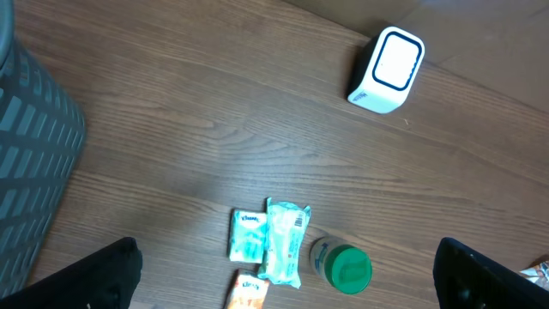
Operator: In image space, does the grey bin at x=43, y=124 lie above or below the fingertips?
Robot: above
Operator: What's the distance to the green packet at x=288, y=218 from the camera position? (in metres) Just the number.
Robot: 0.444
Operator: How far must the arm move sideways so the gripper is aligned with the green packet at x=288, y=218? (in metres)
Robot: 0.021 to the right
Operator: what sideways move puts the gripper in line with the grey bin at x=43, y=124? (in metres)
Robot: 0.222 to the left
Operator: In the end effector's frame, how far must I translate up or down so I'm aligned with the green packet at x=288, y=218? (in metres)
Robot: 0.213 down
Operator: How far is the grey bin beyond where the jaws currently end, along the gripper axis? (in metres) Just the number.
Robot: 0.178
